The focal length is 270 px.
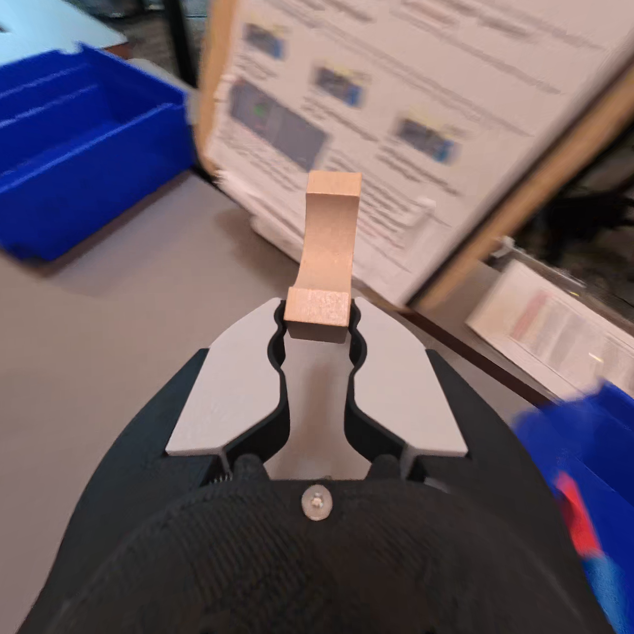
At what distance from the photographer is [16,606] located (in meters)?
0.21

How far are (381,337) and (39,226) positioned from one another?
1.374 ft

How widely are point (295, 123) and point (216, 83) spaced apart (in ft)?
0.36

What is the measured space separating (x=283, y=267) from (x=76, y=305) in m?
0.26

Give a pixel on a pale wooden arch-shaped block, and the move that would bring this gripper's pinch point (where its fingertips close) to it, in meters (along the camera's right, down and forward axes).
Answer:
[327,254], offset (0.006, -0.028, 0.003)

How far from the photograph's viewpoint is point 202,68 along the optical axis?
28.3cm

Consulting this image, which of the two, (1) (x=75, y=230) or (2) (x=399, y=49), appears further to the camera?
(1) (x=75, y=230)

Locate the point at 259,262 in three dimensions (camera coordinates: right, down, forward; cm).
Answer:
(-8.4, -7.9, 38.6)

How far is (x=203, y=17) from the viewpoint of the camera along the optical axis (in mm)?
2421

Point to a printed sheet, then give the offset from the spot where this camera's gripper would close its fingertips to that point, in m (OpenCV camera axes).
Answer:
(394, 113), offset (0.061, -0.152, 0.064)

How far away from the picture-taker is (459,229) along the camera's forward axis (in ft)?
0.70

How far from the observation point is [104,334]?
313 millimetres

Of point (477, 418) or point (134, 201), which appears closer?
point (477, 418)

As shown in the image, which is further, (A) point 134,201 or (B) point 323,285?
(A) point 134,201

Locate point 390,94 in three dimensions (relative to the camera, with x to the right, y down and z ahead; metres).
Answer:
(0.057, -0.172, 0.205)

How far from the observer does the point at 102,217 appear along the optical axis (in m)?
0.37

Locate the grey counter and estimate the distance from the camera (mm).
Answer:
(103, 326), 317 mm

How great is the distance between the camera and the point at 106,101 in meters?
0.46

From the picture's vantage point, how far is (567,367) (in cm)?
36.4

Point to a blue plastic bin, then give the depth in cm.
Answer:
[79,151], 29.9 cm

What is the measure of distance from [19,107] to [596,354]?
2.939ft
